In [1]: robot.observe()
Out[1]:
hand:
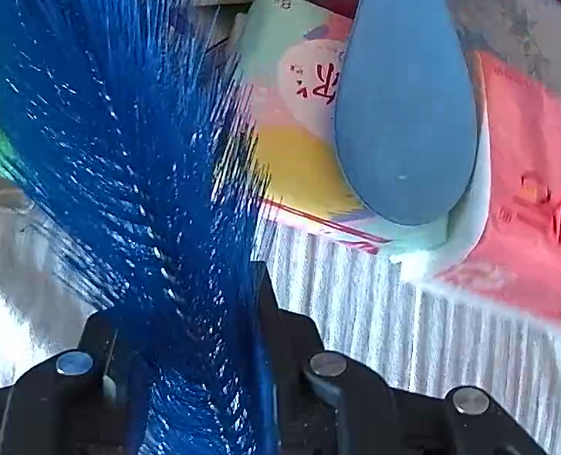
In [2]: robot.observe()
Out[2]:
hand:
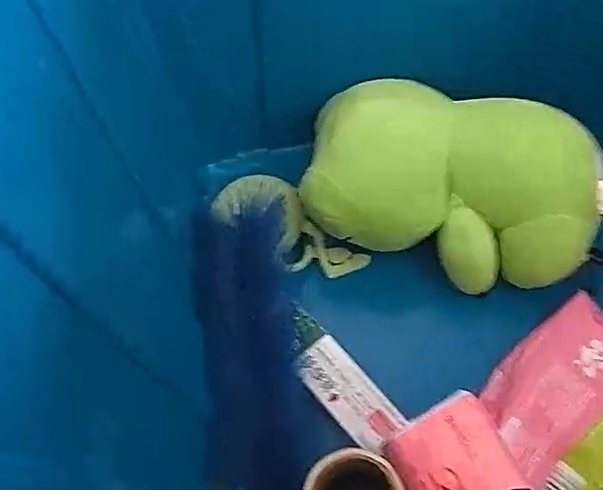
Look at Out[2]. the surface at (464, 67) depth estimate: 33.2 centimetres.
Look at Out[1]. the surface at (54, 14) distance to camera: 8.0 centimetres.
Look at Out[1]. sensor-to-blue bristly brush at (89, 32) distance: 8.2 centimetres.
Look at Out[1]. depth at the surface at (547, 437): 18.7 centimetres.
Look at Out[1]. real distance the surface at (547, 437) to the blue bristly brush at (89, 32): 24.4 centimetres.
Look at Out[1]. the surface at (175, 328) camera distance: 9.3 centimetres.
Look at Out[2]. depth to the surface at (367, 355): 30.5 centimetres.
